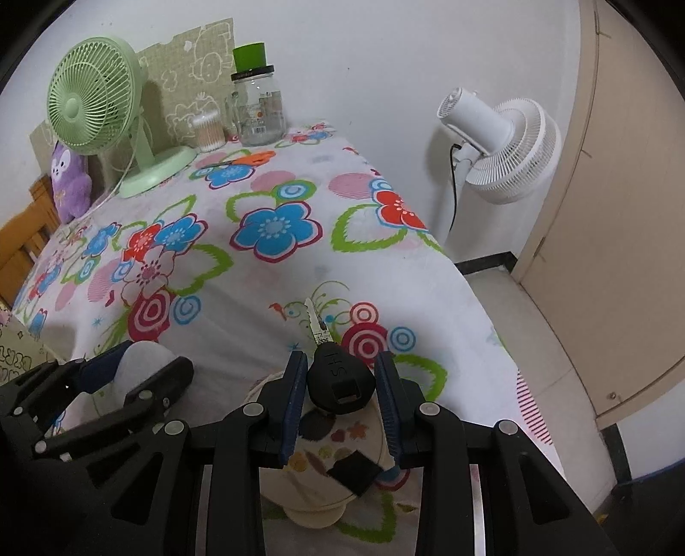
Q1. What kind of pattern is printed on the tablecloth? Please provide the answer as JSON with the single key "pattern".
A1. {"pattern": "floral"}

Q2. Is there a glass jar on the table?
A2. Yes, there is a glass jar on the table.

Q3. So how far away from us is the point at (329, 483) in this picture? A rough figure will do.
A3. It's about 9 cm away.

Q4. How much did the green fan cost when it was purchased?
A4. The purchase price of the green fan cannot be determined from the photo.

Q5. Using depth, how far is the point at (329, 483) from the black-headed key at (338, 378)? A rough figure will do.
A5. ~5 cm

